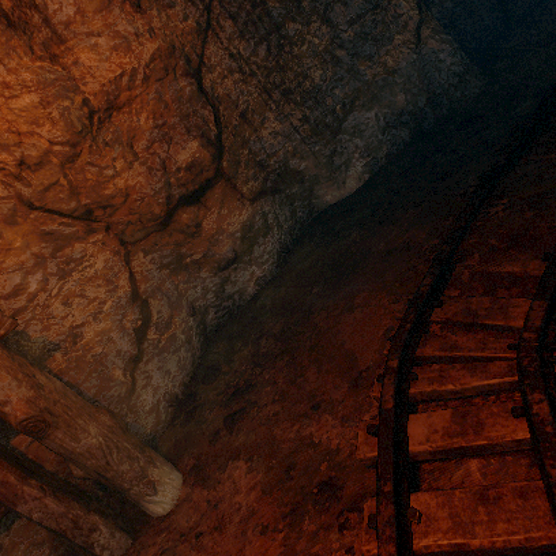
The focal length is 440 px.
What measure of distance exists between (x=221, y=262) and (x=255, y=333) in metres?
0.82

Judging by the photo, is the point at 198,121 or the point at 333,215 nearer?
the point at 198,121

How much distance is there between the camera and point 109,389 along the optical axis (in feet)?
12.3

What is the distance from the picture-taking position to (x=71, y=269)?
11.8 ft

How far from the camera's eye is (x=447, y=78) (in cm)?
479

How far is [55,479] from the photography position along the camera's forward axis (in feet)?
9.82

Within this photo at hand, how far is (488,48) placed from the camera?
5.51 meters

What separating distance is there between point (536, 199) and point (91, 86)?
10.8 ft

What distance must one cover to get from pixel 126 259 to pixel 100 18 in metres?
1.96

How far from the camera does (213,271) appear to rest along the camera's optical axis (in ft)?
14.8

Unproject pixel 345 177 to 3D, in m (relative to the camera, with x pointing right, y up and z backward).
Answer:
(0.77, 1.18, -5.04)

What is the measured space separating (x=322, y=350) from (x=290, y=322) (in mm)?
614

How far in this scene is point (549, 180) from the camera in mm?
3032

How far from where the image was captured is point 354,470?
2595mm

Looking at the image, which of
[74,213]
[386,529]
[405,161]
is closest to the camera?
[386,529]

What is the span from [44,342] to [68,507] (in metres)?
1.26

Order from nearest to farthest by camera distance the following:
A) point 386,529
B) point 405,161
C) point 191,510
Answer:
point 386,529 < point 191,510 < point 405,161

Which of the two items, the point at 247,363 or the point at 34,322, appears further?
the point at 247,363

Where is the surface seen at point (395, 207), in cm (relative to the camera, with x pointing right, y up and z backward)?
(112, 68, -420)

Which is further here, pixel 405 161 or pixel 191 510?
pixel 405 161

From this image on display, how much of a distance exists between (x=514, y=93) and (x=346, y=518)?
13.7 ft

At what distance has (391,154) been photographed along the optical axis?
5056 millimetres

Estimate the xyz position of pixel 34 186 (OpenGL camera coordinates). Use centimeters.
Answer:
(-185, 71, -319)
